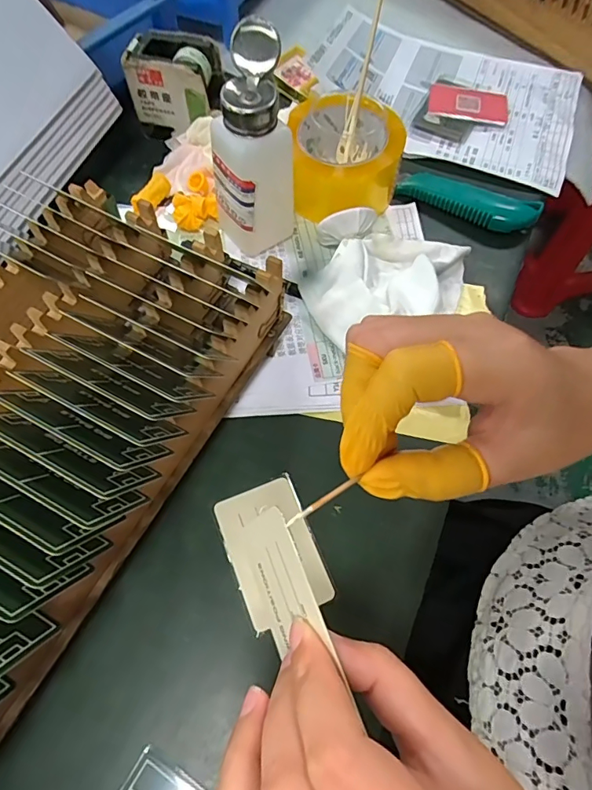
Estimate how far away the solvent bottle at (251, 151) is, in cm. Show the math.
Endpoints: (247, 17), (256, 256)
Actual size ≈ 18.4 cm
Size in the image = √((256 - 247)² + (256 - 17)²) = 239 px
Focal length ≈ 460 px
Distance from the camera = focal length · actual size / size in the image = 460 · 18.4 / 239 = 35.4 cm
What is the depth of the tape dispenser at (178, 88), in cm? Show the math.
Endpoints: (176, 31), (176, 134)
Actual size ≈ 10.2 cm
Size in the image = 134 - 31 = 103 px
Distance from the camera = focal length · actual size / size in the image = 460 · 10.2 / 103 = 45.6 cm
